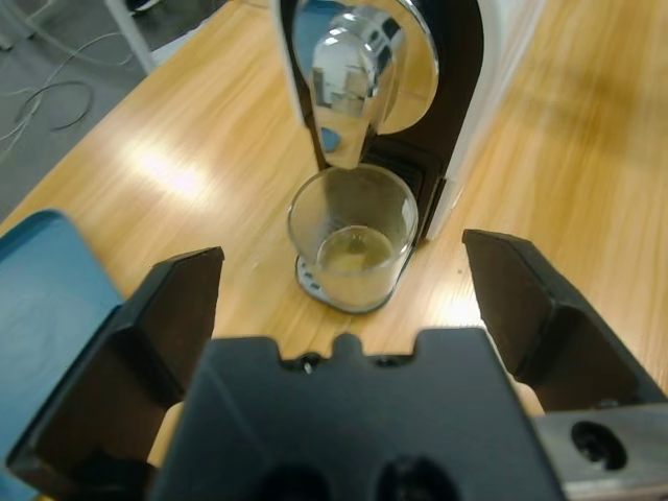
Operator: What is the true 3D distance from point (518, 74) to point (1, 200)?
A: 44.5 inches
B: 76.4 inches
C: 15.1 inches
D: 25.9 inches
Robot: B: 76.4 inches
Operator: Measure point (581, 241) to point (165, 307), straight line.
A: 8.9 inches
B: 12.7 inches
Robot: B: 12.7 inches
Operator: What's the spatial distance between point (156, 62) and point (136, 43)?
A: 15.6 inches
B: 4.1 inches
C: 2.1 inches
D: 8.0 inches
Robot: B: 4.1 inches
Operator: What distance separates point (156, 62) from the camera?
A: 56.1 inches
B: 12.9 inches
C: 117.0 inches
D: 26.9 inches
Robot: A: 56.1 inches
